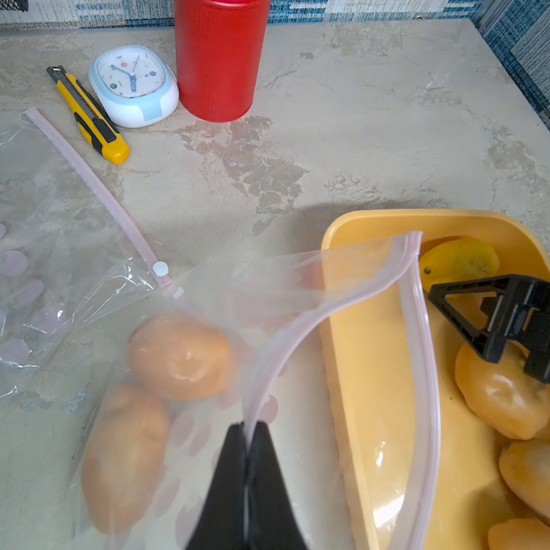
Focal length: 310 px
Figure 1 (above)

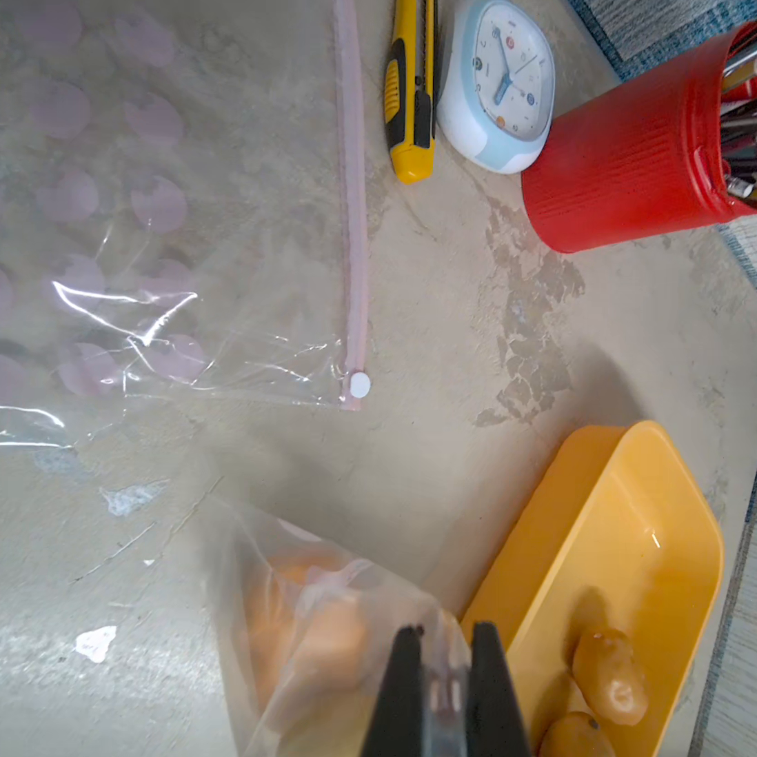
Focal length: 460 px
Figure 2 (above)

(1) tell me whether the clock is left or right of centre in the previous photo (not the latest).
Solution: left
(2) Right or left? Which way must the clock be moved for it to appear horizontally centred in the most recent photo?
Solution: left
